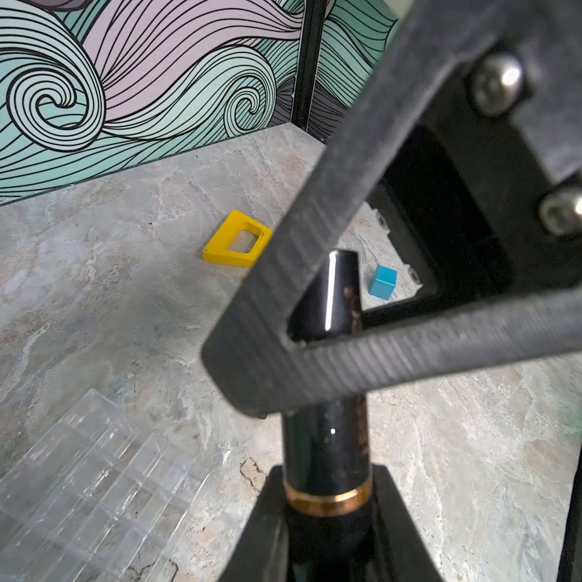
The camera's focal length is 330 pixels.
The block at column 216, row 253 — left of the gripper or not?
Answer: yep
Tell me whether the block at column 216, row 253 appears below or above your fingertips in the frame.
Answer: above
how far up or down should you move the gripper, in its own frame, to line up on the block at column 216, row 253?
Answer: down: 5.8 centimetres
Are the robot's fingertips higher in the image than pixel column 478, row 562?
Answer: yep
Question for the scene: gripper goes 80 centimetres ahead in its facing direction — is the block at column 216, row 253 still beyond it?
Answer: nope
